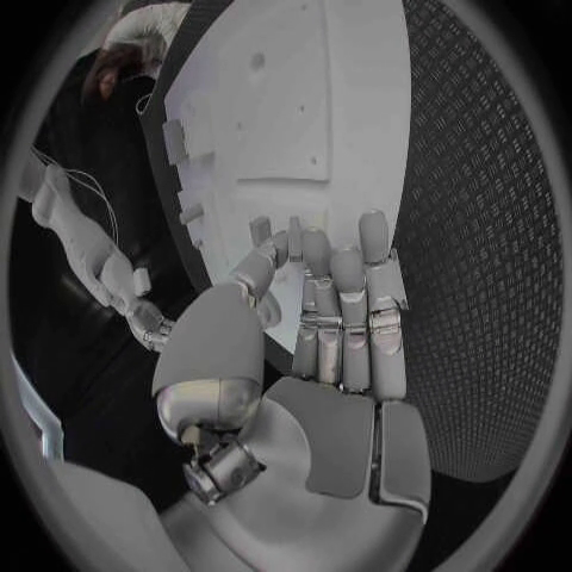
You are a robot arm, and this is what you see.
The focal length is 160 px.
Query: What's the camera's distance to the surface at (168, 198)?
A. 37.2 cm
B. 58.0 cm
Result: A.
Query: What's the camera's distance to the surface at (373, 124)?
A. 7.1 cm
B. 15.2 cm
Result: A.
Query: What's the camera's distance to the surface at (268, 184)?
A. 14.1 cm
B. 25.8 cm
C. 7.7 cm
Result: A.
